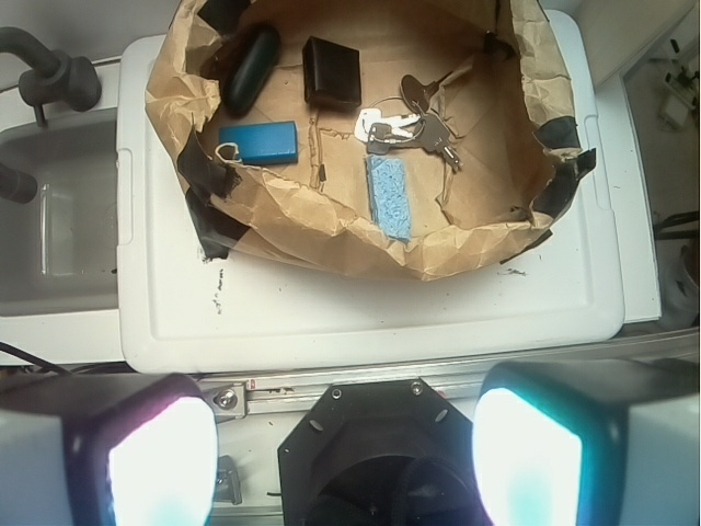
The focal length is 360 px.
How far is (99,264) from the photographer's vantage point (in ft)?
0.961

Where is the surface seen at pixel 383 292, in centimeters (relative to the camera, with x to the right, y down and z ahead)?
(3.9, 1.8, 28.0)

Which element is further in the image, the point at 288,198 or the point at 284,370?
the point at 284,370

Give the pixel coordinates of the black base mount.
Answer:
(378,466)

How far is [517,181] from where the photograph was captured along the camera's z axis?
287 mm

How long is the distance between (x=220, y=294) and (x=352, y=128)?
0.171m

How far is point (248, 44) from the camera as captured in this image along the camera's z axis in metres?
0.280

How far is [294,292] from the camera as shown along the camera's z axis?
0.281m

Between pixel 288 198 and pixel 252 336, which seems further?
pixel 252 336

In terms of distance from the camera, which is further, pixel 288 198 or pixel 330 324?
pixel 330 324

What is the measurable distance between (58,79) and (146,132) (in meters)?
0.075

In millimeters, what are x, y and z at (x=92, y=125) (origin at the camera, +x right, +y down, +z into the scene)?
(-210, -124, 300)

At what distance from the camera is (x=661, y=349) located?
279 mm

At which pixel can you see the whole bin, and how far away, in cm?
[187, 99], 19.4 cm

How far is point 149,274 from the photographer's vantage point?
0.283 m

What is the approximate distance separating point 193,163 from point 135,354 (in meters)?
0.175

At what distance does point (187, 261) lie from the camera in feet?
0.930

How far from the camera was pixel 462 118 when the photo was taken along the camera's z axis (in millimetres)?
294

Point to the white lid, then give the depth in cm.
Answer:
(362, 312), 27.9 cm

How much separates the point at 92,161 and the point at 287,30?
0.200 m
